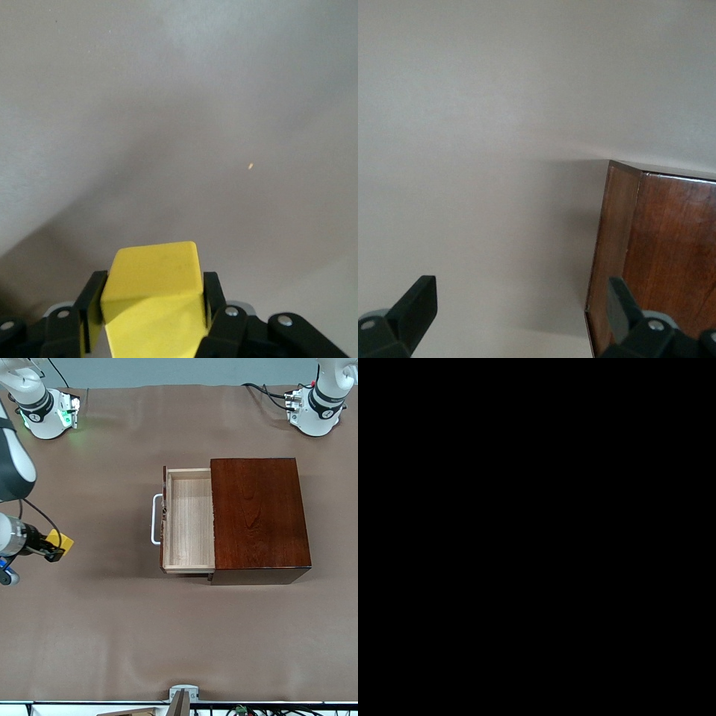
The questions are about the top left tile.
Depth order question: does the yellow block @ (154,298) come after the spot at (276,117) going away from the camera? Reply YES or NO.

NO

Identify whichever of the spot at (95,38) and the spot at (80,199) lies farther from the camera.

The spot at (80,199)

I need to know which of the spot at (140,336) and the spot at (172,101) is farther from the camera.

The spot at (172,101)

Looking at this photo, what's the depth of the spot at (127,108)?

33.8 centimeters

